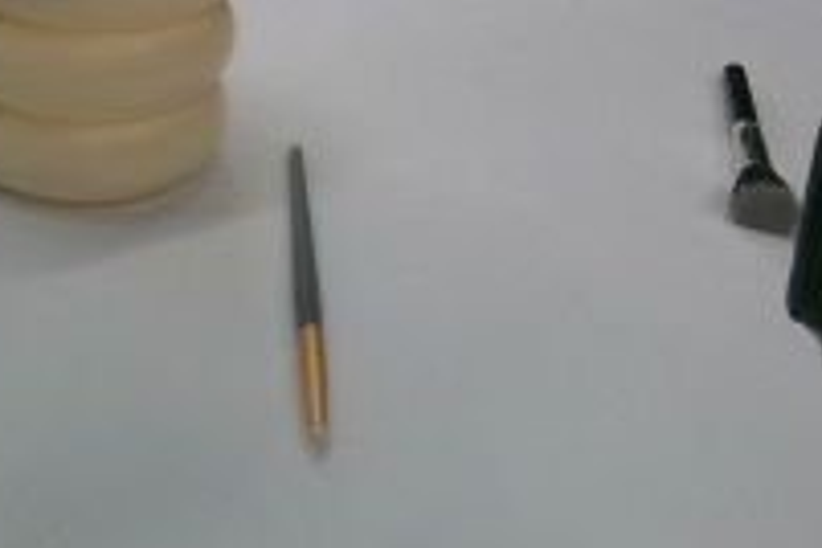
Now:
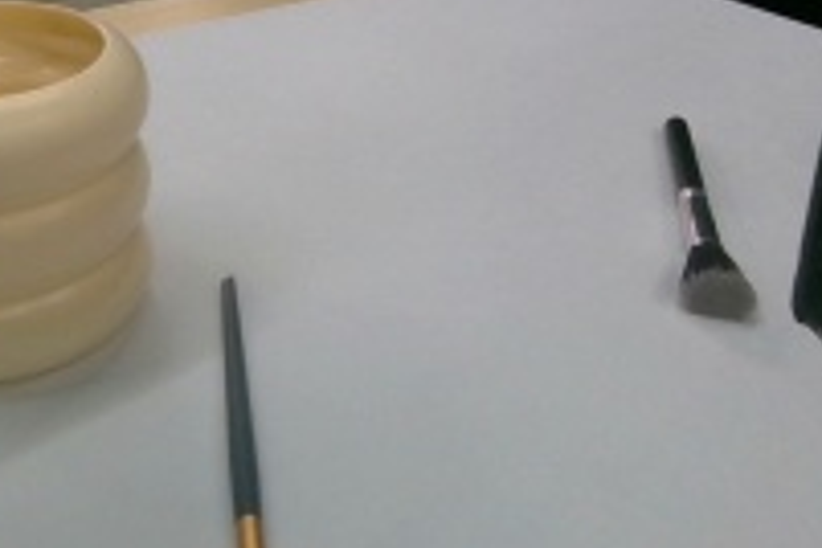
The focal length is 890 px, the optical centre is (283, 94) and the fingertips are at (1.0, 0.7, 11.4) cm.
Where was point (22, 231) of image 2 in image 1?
[112, 57]
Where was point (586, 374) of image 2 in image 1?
[634, 261]
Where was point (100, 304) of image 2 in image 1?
[176, 146]
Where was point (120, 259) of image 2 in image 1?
[199, 107]
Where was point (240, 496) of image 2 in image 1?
[304, 311]
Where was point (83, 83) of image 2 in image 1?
out of view
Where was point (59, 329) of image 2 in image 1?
[137, 158]
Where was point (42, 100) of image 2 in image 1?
out of view
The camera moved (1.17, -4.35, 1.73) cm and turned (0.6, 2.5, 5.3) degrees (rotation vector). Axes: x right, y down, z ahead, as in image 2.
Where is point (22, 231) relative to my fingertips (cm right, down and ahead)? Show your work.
Same point in image 1: (112, 57)
Lens distortion: small
Corrected for the turn = (112, 57) rotated by (-0.6, -2.5, -5.3) degrees = (69, 84)
Parallax in y = 84 - 231 = -147 px
Pixels from centre = 84 - 94 = -10 px
Depth = (focal length * move down - pixels from centre * move ahead) / parallax = (890 * (-4.35) - (-10) * 1.73) / (-147) = (-3871.5 - (-17.3)) / (-147) = -3854.2 / (-147) = 26.2 cm
Right of the camera = (x - centre x) * depth / focal length = (22 - 283) * 26.2 / 890 = -7.7 cm
Down from the camera = (y - centre y) * depth / focal length = (231 - 94) * 26.2 / 890 = 4.0 cm
From the fingertips = (right, down, depth) - fingertips = (-7.7, 4.0, 26.2) - (1.0, 0.7, 11.4) = (-8.7, 3.3, 14.8) cm
If I closed now, would that point be between the fingertips? no
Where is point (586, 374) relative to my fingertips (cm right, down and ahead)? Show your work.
Same point in image 1: (634, 261)
Lens distortion: small
Corrected for the turn = (634, 261) rotated by (-0.6, -2.5, -5.3) degrees = (605, 237)
Parallax in y = 237 - 374 = -137 px
Pixels from centre = 237 - 94 = 143 px
Depth = (focal length * move down - pixels from centre * move ahead) / parallax = (890 * (-4.35) - 143 * 1.73) / (-137) = (-3871.5 - 247.39) / (-137) = -4118.89 / (-137) = 30.1 cm
Right of the camera = (x - centre x) * depth / focal length = (586 - 283) * 30.1 / 890 = 10.2 cm
Down from the camera = (y - centre y) * depth / focal length = (374 - 94) * 30.1 / 890 = 9.5 cm
From the fingertips = (right, down, depth) - fingertips = (10.2, 9.5, 30.1) - (1.0, 0.7, 11.4) = (9.2, 8.8, 18.7) cm
If I closed now, would that point be between the fingertips? no
